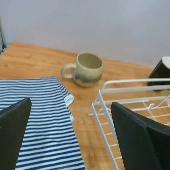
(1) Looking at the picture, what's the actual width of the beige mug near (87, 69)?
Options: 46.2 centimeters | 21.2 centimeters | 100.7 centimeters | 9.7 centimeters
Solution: 9.7 centimeters
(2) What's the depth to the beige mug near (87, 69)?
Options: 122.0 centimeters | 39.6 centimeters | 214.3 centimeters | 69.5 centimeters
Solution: 39.6 centimeters
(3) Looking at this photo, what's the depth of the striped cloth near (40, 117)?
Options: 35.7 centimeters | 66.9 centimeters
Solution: 35.7 centimeters
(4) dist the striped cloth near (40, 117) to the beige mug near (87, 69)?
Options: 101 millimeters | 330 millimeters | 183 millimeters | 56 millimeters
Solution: 183 millimeters
